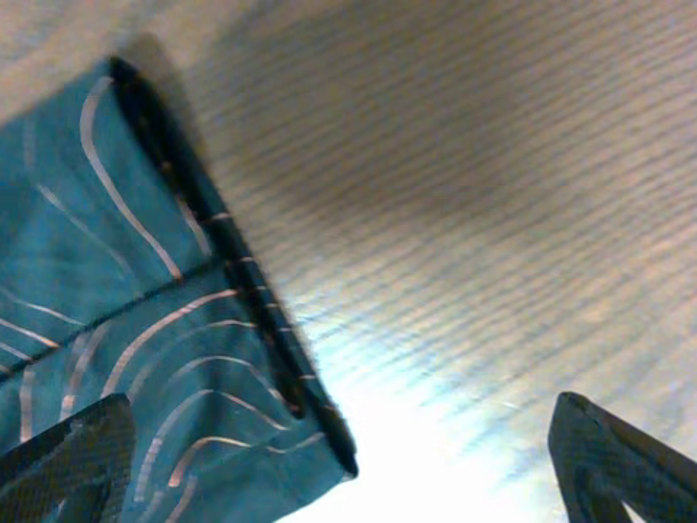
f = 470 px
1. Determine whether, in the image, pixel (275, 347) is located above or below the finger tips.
Pixel (275, 347) appears above the finger tips in the image.
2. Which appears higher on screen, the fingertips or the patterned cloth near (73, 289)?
In the image, the patterned cloth near (73, 289) appears higher than the fingertips.
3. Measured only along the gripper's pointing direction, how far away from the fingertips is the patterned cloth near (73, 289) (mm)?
The patterned cloth near (73, 289) is 59 millimetres ahead.
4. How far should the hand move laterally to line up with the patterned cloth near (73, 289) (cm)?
For the patterned cloth near (73, 289): 8.4 centimetres left.
